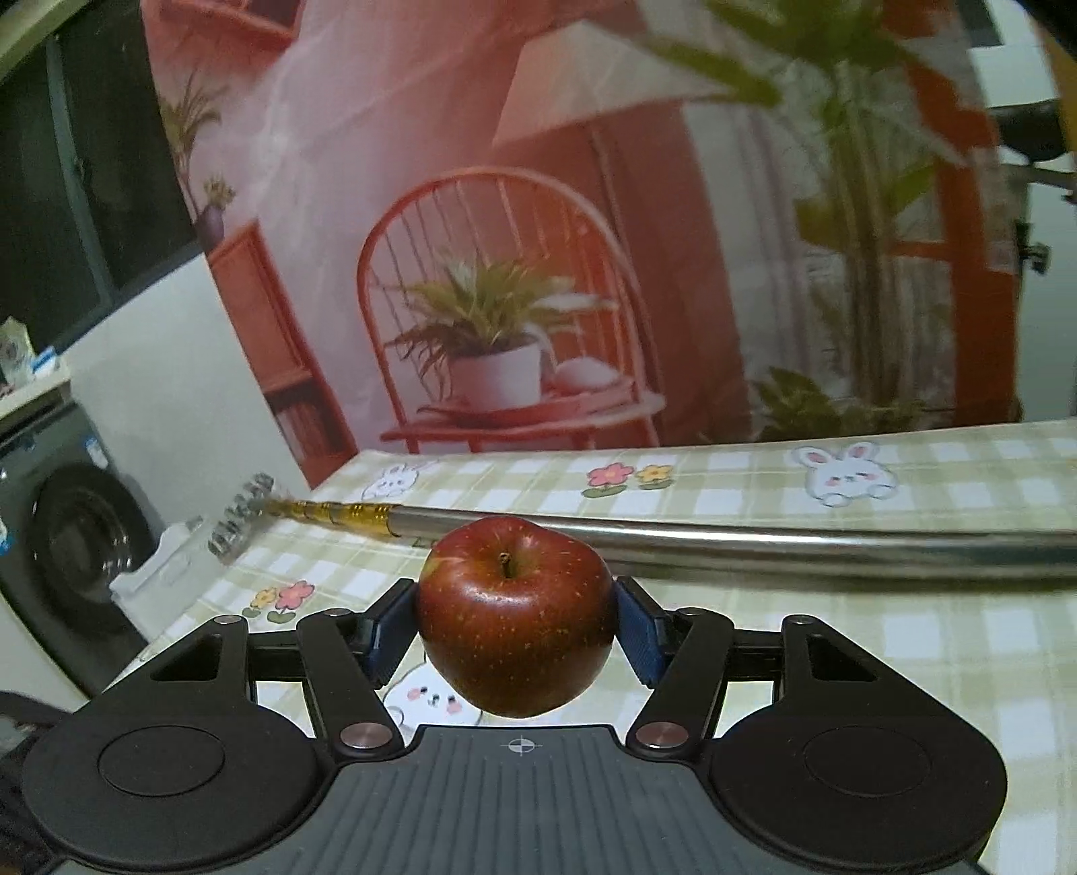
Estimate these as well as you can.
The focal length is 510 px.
1. The dark front-loading washing machine or the apple, farther from camera? Answer in a sentence.
That would be the dark front-loading washing machine.
2. width of the apple? Tell me briefly.
0.054 m wide.
3. what's the real distance the apple near 513,603 to the dark front-loading washing machine near 95,545
Tell me briefly.
Somewhere around 1.629 m.
